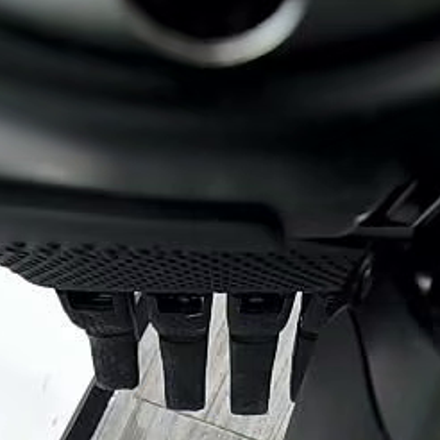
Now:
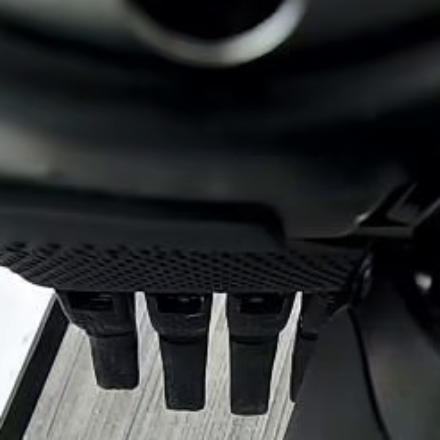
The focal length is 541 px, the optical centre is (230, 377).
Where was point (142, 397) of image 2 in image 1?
hidden
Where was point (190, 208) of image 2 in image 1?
on the gripper
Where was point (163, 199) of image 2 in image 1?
on the gripper
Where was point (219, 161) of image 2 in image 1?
on the gripper
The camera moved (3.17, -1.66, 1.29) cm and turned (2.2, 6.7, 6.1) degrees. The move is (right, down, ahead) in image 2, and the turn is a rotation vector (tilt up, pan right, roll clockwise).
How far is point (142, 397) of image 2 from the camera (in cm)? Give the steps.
Match in image 1: hidden, so can't triangulate
Estimated depth ≈ 72.8 cm
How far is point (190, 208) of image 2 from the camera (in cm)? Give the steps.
Match in image 1: it moves with the camera, so can't triangulate
Estimated depth ≈ 5.6 cm
